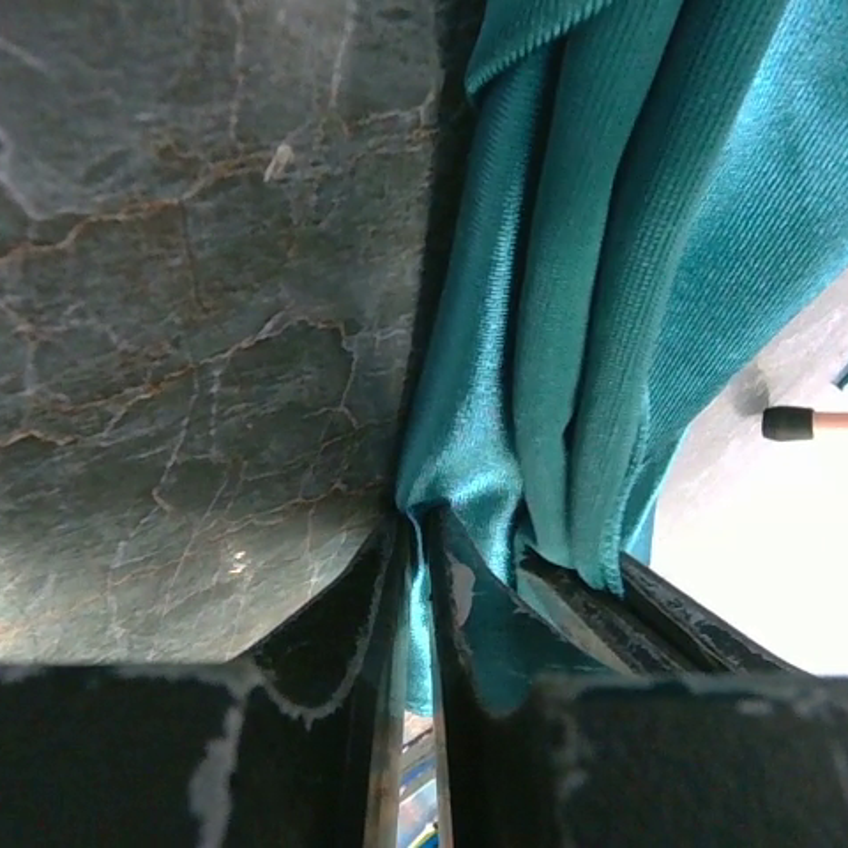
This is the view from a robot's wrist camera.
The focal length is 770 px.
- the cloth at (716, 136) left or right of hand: Right.
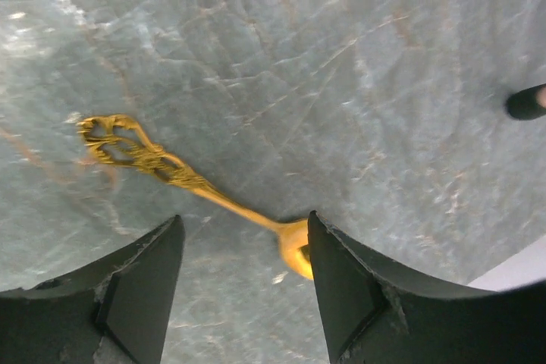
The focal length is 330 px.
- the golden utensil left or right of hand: Left.
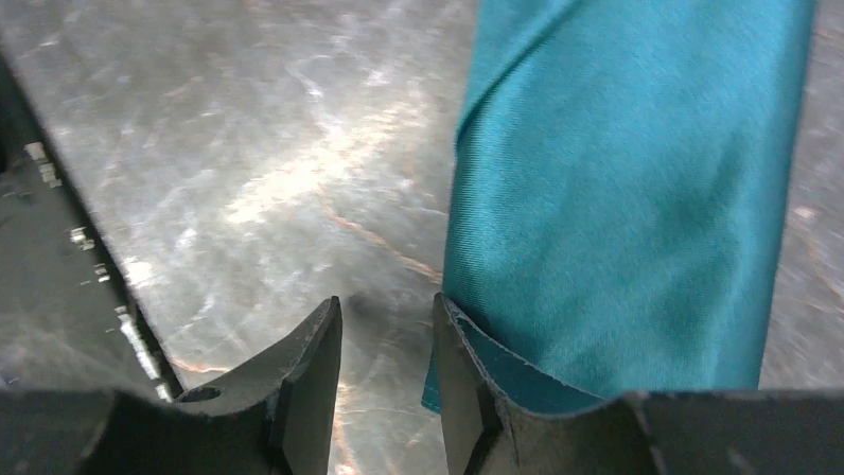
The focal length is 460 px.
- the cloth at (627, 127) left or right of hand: Right.
